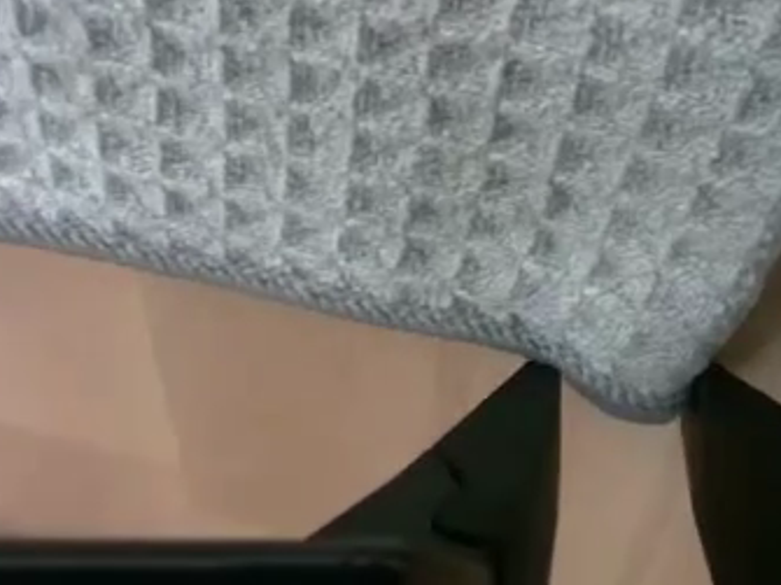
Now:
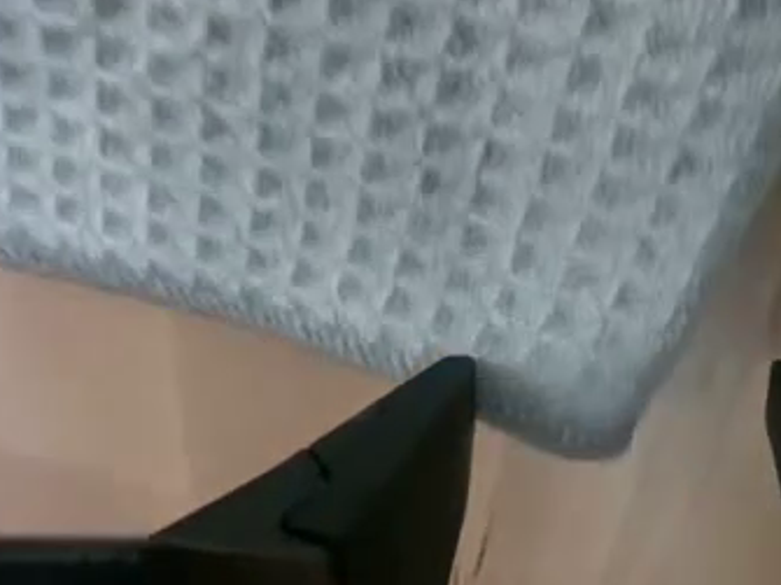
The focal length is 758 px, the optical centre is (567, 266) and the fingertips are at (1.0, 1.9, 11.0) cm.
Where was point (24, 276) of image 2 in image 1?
out of view
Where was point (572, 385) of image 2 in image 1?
[621, 345]
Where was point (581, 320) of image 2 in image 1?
[629, 277]
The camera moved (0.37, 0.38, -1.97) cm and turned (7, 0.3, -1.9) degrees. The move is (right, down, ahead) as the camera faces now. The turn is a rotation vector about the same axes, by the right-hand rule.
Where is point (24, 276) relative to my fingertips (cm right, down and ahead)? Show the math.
Same point in image 1: out of view, so can't triangulate
Depth ≈ 13.0 cm
Right of the camera = (x − centre x) × depth ÷ focal length = (24 − 567) × 13.0 ÷ 758 = -9.3 cm
Down from the camera = (y − centre y) × depth ÷ focal length = (276 − 266) × 13.0 ÷ 758 = 0.2 cm
From the fingertips = (right, down, depth) − fingertips = (-9.3, 0.2, 13.0) − (1.0, 1.9, 11.0) = (-10.3, -1.7, 2.0) cm
Would closing now pinch that exact spot? no
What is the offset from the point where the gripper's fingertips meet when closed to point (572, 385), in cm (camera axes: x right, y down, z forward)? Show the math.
Same point in image 1: (621, 345)
Lens distortion: small
Corrected for the turn = (621, 345) rotated by (-7, -0.3, 1.9) degrees = (614, 442)
Disparity in y = 442 − 385 = 57 px
Pixels from centre = 442 − 266 = 176 px
Depth = (focal length × move down − pixels from centre × move ahead) ÷ disparity = (758 × 0.38 − 176 × (-1.97)) ÷ 57 = (288.04 − (-346.72)) ÷ 57 = 634.76 ÷ 57 = 11.1 cm
Right of the camera = (x − centre x) × depth ÷ focal length = (572 − 567) × 11.1 ÷ 758 = 0.1 cm
Down from the camera = (y − centre y) × depth ÷ focal length = (385 − 266) × 11.1 ÷ 758 = 1.7 cm
From the fingertips = (right, down, depth) − fingertips = (0.1, 1.7, 11.1) − (1.0, 1.9, 11.0) = (-0.9, -0.2, 0.1) cm
Would closing now pinch that exact spot? yes
